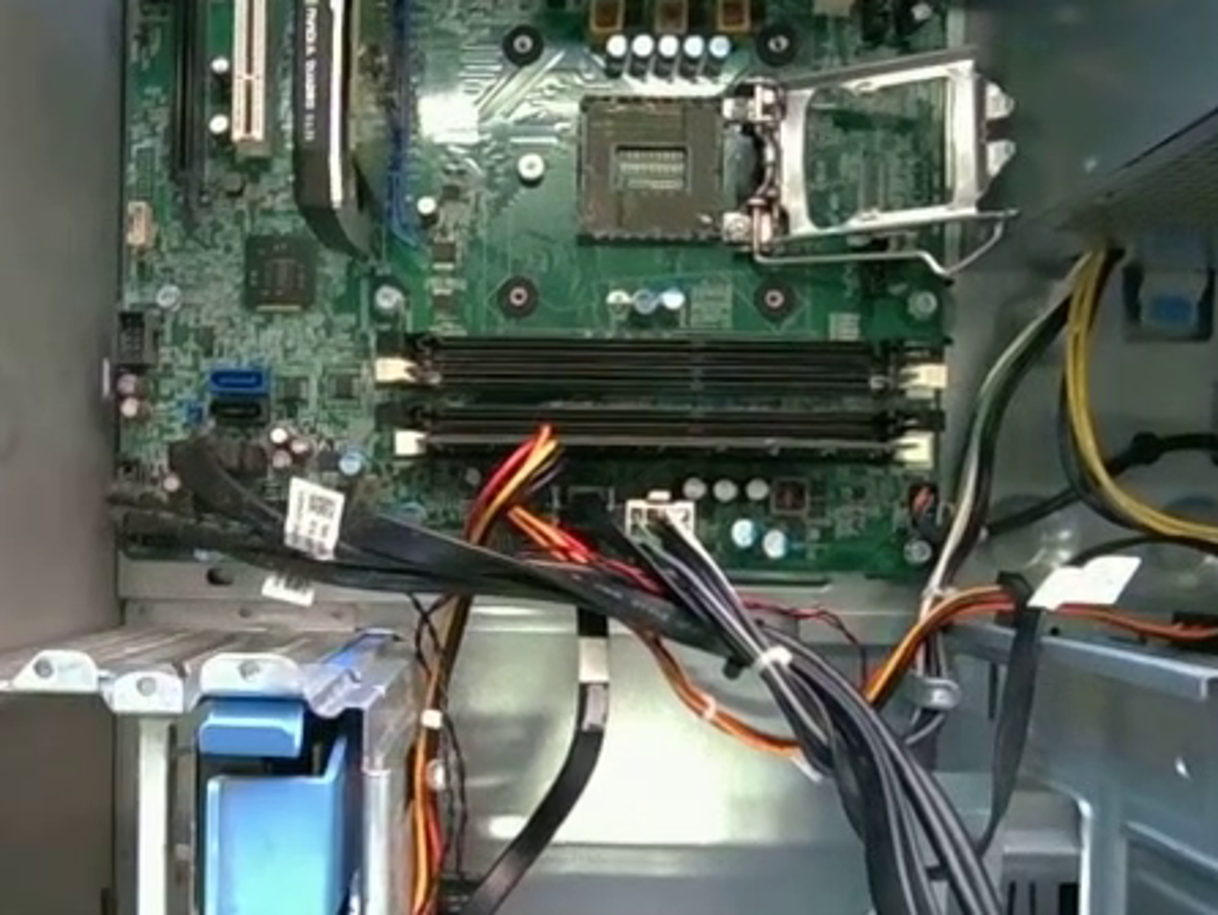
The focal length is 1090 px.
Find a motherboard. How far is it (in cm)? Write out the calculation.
Position in the image: (621, 167)
Edges: (127, 206), (964, 235)
Size in the image = √((964 − 127)² + (235 − 206)²) = 838 px
True size ≈ 24.1 cm
Depth = focal length × true size / size in the image = 1090 × 24.1 / 838 = 31.3 cm
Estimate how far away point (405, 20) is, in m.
0.318
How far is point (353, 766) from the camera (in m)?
0.199
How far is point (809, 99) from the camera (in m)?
0.309
